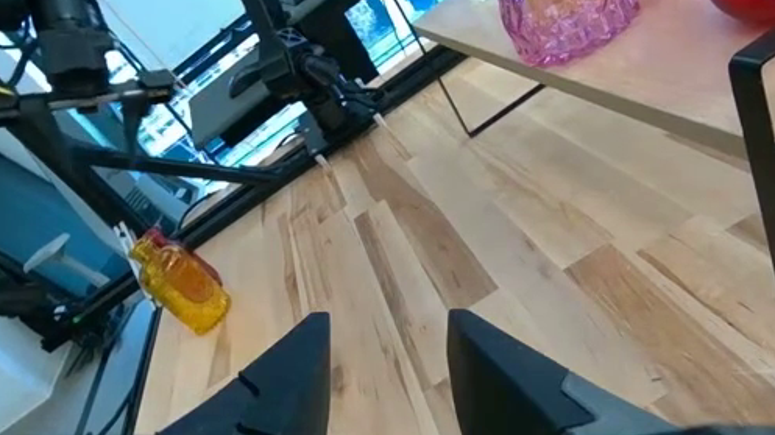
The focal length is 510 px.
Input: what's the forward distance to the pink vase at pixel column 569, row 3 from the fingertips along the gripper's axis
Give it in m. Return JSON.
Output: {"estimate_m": 0.198}
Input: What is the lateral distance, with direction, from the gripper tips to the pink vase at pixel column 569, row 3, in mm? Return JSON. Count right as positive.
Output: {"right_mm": 108}
